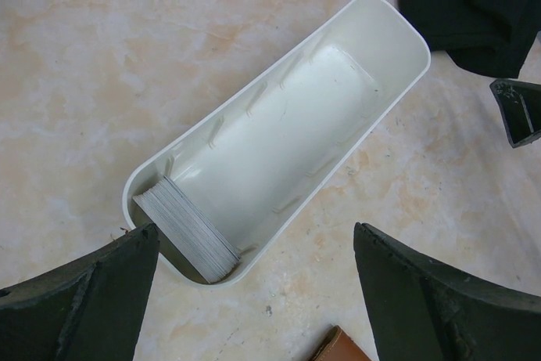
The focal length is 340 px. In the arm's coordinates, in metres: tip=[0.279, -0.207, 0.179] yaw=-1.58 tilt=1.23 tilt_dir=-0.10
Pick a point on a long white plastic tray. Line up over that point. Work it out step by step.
Long white plastic tray: pixel (250, 164)
Spot straight below the gripper: (216, 262)
Offset right in the picture ≈ 0.038 m
Offset up in the picture ≈ 0.104 m
Picture right, in the arm's axes = (cos(yaw), sin(yaw)) = (cos(-1.58), sin(-1.58)) = (-0.009, -1.000)
Picture up, in the arm's axes = (-sin(yaw), cos(yaw)) = (1.000, -0.009)
Move = offset right × picture right + offset up × picture up = 0.038 × (-0.009, -1.000) + 0.104 × (1.000, -0.009) = (0.104, -0.039) m
Target = tip + move = (0.279, -0.207) + (0.104, -0.039) = (0.383, -0.246) m
Distance to move = √(0.104² + (-0.039)²) = 0.111 m
Lined up already (within 0.02 m)? 0.111 ≥ 0.02, so no
